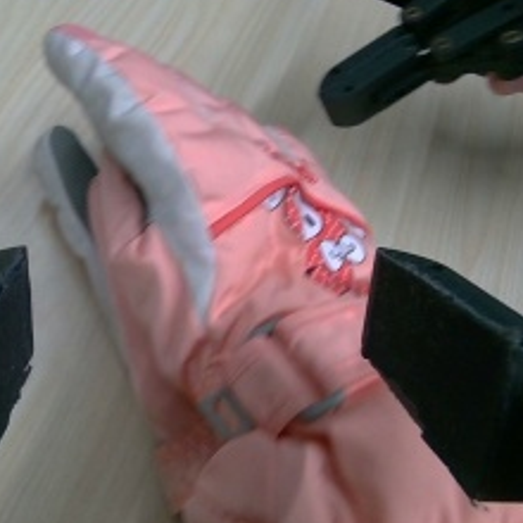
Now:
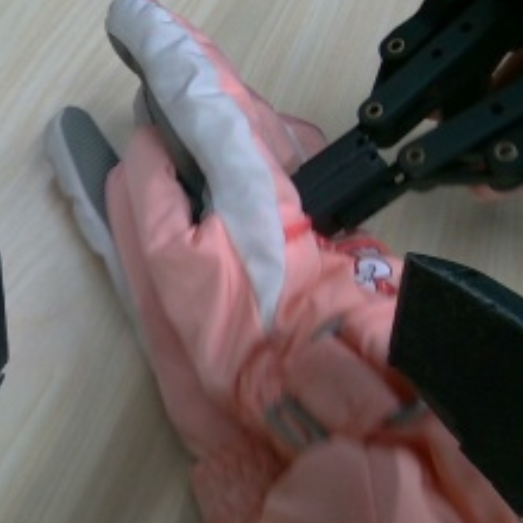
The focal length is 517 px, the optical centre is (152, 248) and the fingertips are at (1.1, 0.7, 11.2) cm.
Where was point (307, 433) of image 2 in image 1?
[238, 424]
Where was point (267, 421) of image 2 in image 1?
[208, 411]
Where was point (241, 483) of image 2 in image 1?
[198, 463]
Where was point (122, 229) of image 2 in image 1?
[99, 233]
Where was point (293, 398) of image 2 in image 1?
[228, 391]
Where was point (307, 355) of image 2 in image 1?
[241, 351]
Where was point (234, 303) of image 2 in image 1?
[174, 302]
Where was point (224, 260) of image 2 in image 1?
[162, 263]
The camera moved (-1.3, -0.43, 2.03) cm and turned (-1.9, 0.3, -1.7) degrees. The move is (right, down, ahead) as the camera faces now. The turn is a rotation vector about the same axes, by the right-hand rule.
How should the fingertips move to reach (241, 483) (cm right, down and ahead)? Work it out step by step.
Same point in image 1: (198, 463)
Lens distortion: small
Without the rotation = (198, 463) rotated by (1.9, -0.3, 1.7) degrees = (189, 444)
Disparity in x = 189 - 241 = -52 px
Pixels from centre = 189 - 152 = 37 px
Depth = (focal length × move right - pixels from centre × move ahead) / disparity = (517 × (-1.3) - 37 × 2.03) / (-52) = (-672.1 - 75.11) / (-52) = -747.21 / (-52) = 14.4 cm
Right of the camera = (x - centre x) × depth / focal length = (241 - 152) × 14.4 / 517 = 2.5 cm
Down from the camera = (y - centre y) × depth / focal length = (483 - 248) × 14.4 / 517 = 6.5 cm
From the fingertips = (right, down, depth) - fingertips = (2.5, 6.5, 14.4) - (1.1, 0.7, 11.2) = (1.4, 5.8, 3.2) cm
If I closed now, would that point be between the fingertips? no
